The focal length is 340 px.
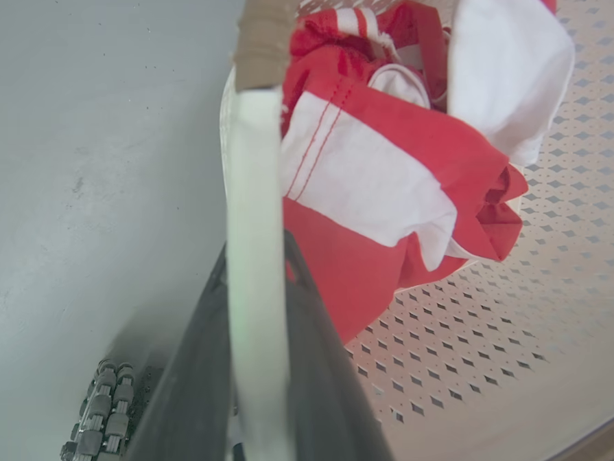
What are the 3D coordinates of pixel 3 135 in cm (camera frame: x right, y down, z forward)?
(-34.4, -10.8, 33.6)

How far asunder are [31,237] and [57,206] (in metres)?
0.05

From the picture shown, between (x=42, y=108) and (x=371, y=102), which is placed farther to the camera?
(x=42, y=108)

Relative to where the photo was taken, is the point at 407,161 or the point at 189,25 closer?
the point at 407,161

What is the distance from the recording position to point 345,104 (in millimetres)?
140

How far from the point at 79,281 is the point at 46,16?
1.034ft

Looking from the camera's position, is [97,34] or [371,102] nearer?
[371,102]

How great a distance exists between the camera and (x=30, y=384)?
39.5 cm

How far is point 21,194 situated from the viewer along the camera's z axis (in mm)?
354

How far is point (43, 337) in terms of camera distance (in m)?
0.40

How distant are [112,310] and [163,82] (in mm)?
301

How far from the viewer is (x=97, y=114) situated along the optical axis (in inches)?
14.32

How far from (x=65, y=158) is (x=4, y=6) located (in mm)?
177

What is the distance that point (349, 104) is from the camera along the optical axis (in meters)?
0.14

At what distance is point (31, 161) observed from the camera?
13.80 inches

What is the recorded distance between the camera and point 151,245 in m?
0.42

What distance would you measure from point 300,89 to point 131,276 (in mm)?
381

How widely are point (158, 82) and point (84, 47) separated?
0.09m

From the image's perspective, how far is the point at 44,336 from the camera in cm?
39.7

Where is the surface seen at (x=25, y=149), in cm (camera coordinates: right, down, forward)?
(-32.4, -9.3, 34.6)

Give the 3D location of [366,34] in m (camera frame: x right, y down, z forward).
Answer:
(0.029, -0.096, 0.164)
